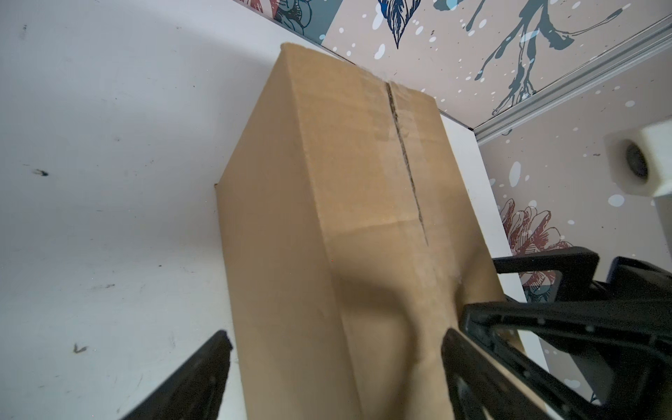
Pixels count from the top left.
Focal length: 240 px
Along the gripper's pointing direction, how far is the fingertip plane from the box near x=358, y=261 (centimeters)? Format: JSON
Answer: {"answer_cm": 1.4}
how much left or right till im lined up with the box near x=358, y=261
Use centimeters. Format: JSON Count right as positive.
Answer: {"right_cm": 1.1}
